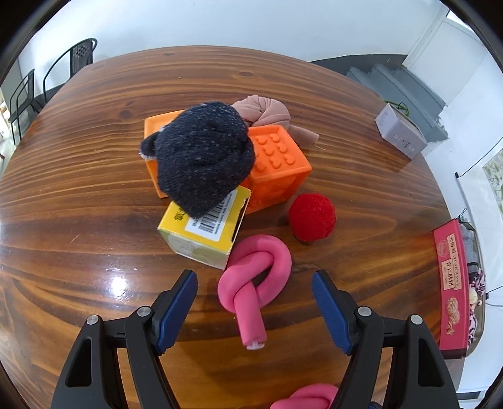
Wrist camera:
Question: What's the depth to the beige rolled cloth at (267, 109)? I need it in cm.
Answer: 16.3

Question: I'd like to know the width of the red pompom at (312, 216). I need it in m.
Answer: 0.040

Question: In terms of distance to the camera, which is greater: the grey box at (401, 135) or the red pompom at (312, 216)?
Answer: grey box

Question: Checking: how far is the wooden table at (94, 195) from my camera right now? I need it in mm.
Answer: 143

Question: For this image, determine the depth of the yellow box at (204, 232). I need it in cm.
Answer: 10.2

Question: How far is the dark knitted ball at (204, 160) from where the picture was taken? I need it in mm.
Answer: 74

